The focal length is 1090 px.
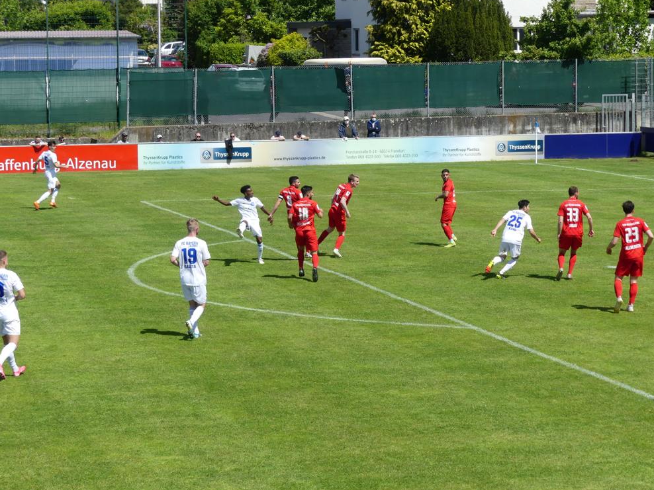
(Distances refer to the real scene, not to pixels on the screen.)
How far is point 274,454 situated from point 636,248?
32.5 feet

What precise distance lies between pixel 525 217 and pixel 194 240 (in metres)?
8.54

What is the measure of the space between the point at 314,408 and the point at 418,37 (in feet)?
213

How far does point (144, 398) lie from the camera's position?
1536 cm

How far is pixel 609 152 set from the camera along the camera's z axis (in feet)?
176

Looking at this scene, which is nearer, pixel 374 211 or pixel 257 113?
pixel 374 211

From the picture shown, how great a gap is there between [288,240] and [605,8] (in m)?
46.6

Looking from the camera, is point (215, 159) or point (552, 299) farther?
point (215, 159)

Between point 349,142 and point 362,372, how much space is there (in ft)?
118

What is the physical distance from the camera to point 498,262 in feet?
80.3

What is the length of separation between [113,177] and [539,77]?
85.3ft

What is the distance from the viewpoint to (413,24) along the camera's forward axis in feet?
252

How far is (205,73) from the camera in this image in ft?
188

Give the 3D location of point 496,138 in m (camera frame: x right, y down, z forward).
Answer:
(8.14, -5.13, 52.59)

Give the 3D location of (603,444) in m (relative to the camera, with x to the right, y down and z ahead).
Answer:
(3.38, 2.44, 13.37)

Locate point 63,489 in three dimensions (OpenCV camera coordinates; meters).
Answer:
(-2.91, 2.70, 12.08)

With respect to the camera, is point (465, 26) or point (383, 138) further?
point (465, 26)

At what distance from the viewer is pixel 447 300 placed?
22.0 metres

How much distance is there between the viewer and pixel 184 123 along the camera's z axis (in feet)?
186

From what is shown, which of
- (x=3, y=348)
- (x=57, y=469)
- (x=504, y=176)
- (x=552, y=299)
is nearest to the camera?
(x=57, y=469)

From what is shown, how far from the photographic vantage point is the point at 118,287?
2346cm

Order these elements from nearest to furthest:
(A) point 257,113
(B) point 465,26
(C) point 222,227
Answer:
(C) point 222,227
(A) point 257,113
(B) point 465,26

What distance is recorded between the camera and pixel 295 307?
70.4 feet
